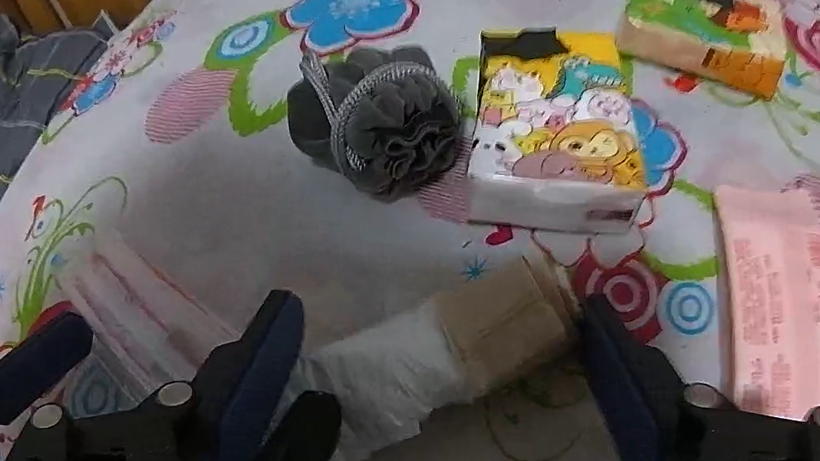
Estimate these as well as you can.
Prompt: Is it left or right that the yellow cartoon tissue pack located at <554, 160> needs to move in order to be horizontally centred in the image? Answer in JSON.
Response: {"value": "left"}

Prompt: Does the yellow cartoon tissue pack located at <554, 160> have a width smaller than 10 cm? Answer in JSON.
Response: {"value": true}

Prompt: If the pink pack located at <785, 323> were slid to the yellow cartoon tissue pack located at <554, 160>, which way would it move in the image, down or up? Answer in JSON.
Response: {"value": "up"}

